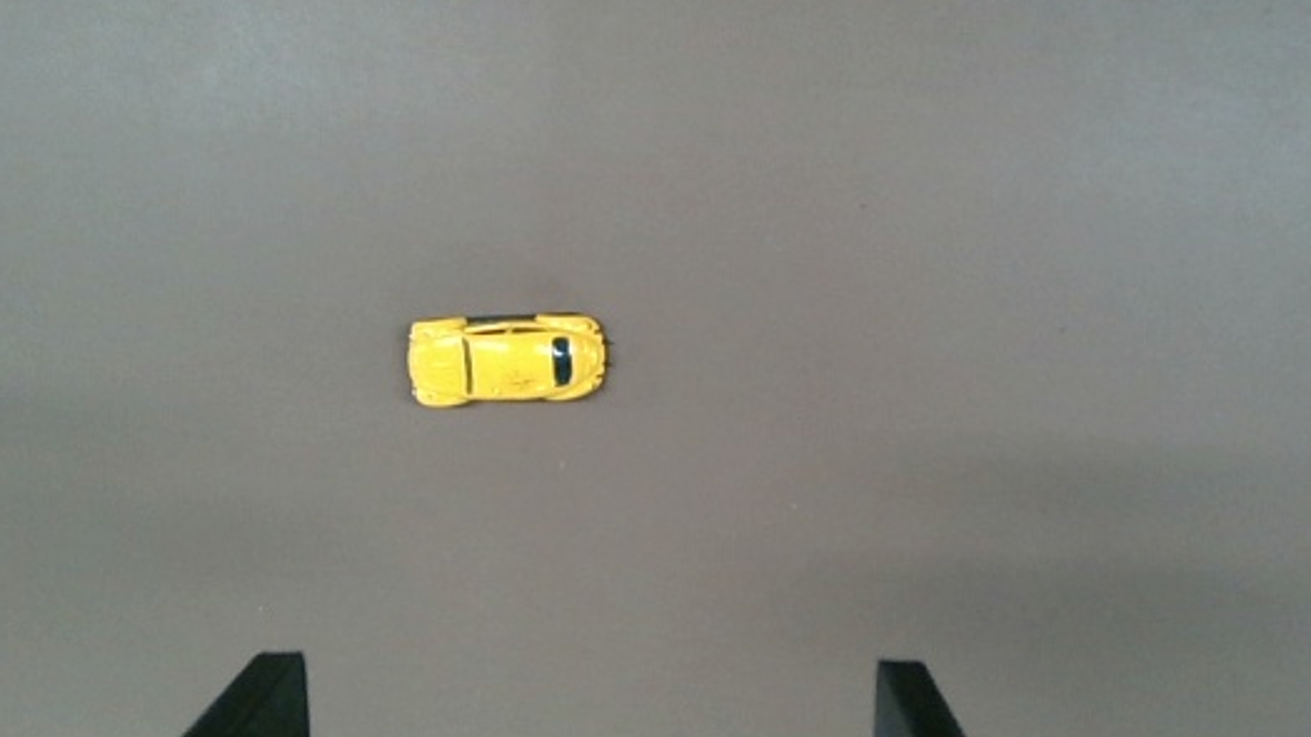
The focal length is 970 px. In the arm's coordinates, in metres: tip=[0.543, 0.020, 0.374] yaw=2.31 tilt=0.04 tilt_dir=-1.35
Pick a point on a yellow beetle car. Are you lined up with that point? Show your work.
Yellow beetle car: at (548, 356)
Spot straight below the gripper: (658, 370)
Offset right in the picture ≈ -0.057 m
Offset up in the picture ≈ 0.014 m
Picture right, in the arm's axes = (cos(yaw), sin(yaw)) = (cos(2.31), sin(2.31)) = (-0.674, 0.739)
Picture up, in the arm's axes = (-sin(yaw), cos(yaw)) = (-0.739, -0.674)
Move = offset right × picture right + offset up × picture up = -0.057 × (-0.674, 0.739) + 0.014 × (-0.739, -0.674) = (0.028, -0.052) m
New position = tip + move = (0.543, 0.020) + (0.028, -0.052) = (0.571, -0.032) m
Distance to move = √(0.028² + (-0.052)²) = 0.059 m
Lined up (within 0.02 m)? 0.059 ≥ 0.02, so no
